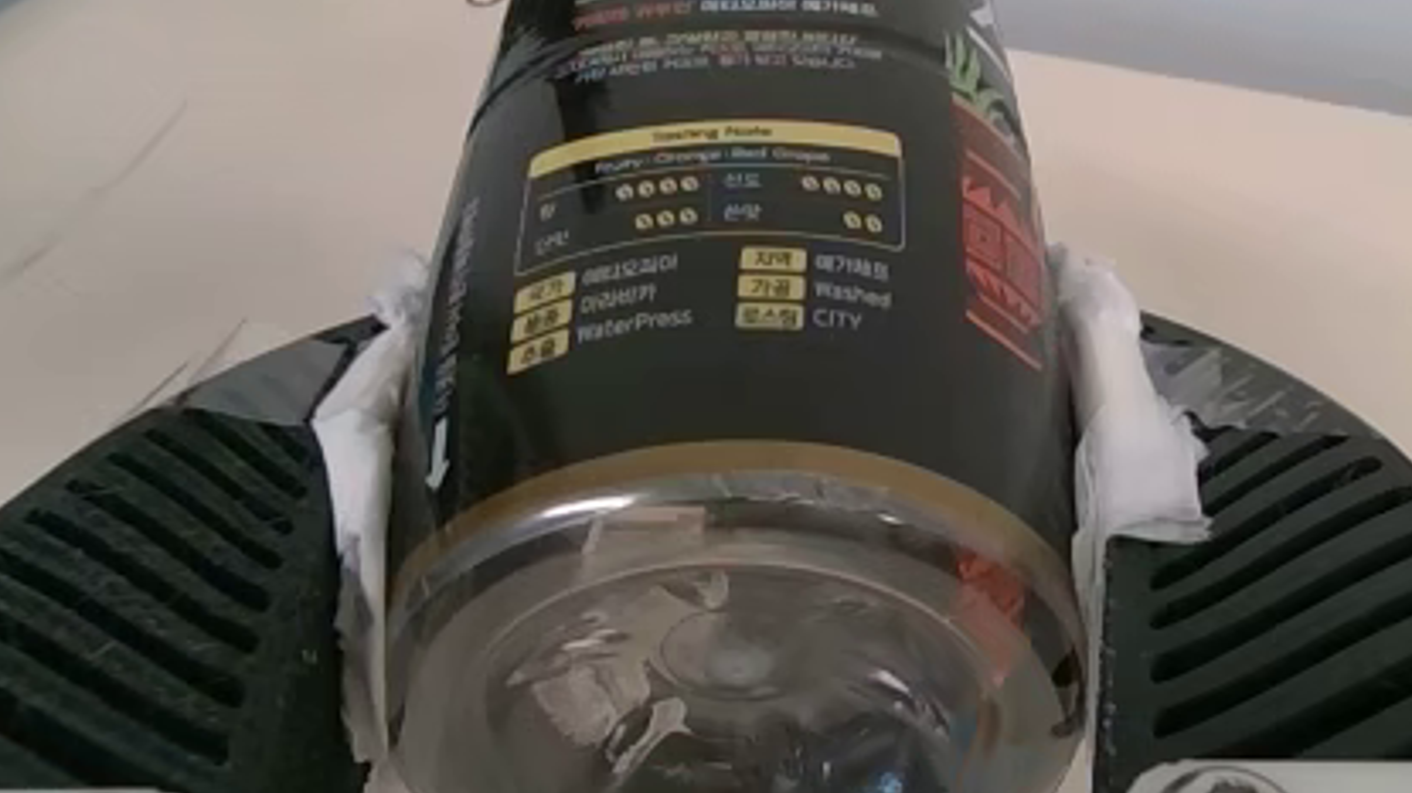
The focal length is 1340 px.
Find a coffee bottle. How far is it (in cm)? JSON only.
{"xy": [740, 212], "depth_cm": 10.3}
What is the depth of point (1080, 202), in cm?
35.7
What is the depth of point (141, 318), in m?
0.346
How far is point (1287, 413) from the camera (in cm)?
9.9
